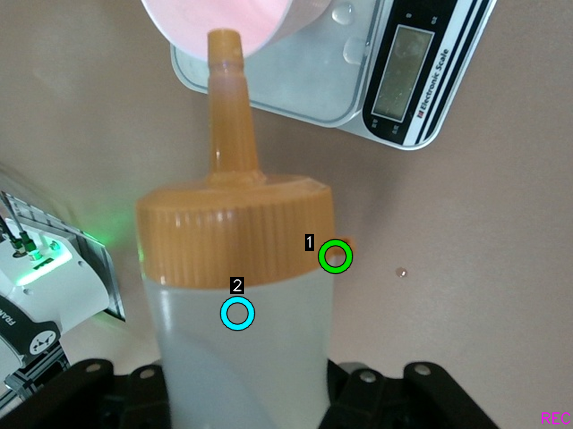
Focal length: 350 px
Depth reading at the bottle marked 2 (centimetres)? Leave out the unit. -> 7.9
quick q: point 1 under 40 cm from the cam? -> yes
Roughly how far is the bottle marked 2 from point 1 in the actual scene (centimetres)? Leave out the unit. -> 25.1
